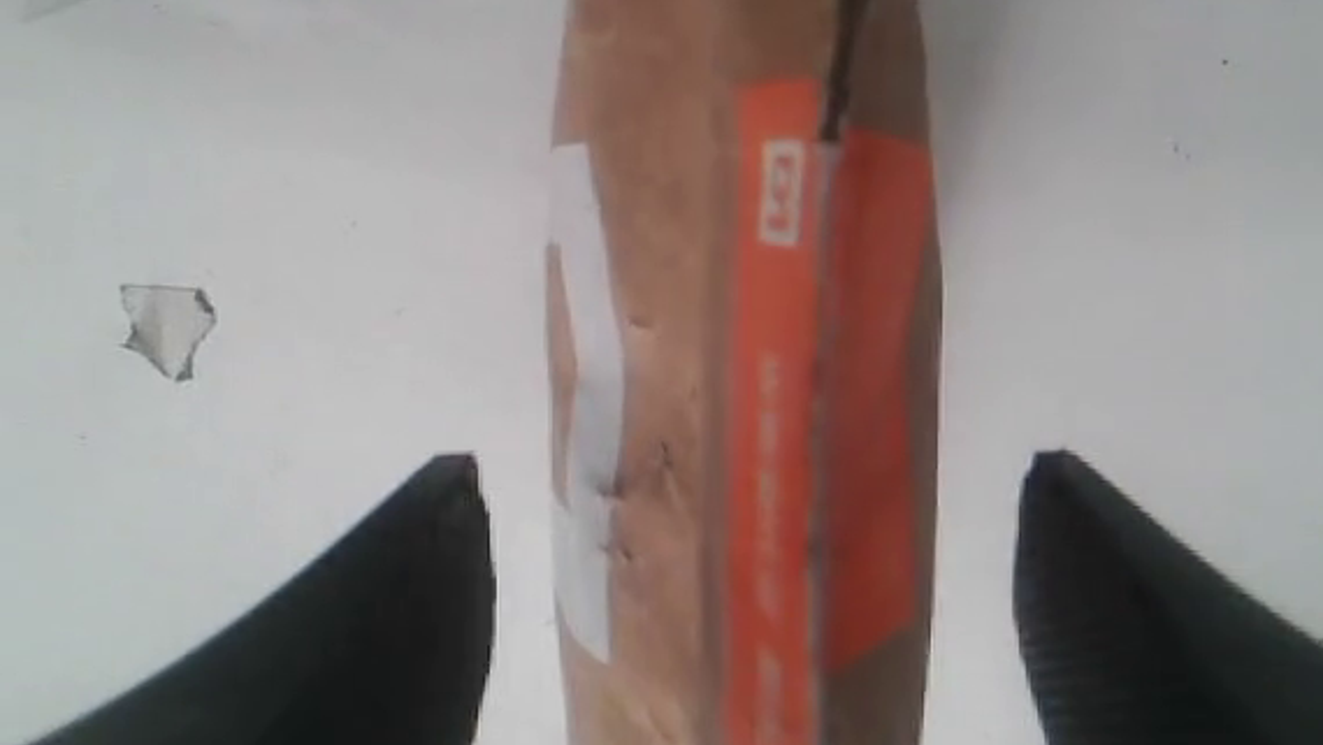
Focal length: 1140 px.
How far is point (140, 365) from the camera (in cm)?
26.7
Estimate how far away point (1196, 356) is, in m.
0.256
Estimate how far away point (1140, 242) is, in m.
0.257
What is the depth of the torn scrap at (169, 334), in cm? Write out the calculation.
True size: about 2.0 cm
Opposite edges: (169, 288), (169, 377)
Apparent size = 377 - 288 = 89 px
Depth = focal length * true size / apparent size = 1140 * 2.0 / 89 = 25.6 cm
